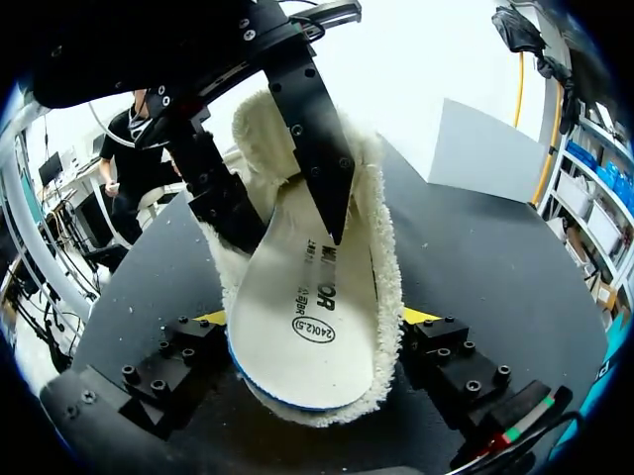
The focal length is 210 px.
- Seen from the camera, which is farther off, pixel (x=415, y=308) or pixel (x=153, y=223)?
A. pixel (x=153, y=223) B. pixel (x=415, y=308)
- A
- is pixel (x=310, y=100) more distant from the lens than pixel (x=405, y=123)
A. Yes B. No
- B
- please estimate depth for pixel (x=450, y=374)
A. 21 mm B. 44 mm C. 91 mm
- B
